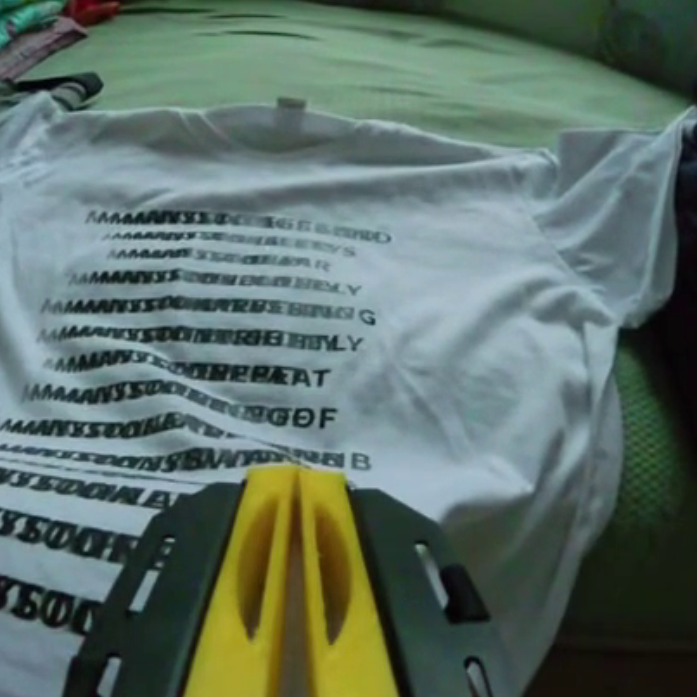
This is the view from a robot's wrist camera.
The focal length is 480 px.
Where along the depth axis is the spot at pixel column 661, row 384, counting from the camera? 13.3 inches
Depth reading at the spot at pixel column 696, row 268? 12.2 inches
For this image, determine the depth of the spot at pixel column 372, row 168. 20.0 inches
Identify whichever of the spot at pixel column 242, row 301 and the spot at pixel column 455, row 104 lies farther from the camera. the spot at pixel column 455, row 104
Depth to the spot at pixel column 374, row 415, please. 11.9 inches
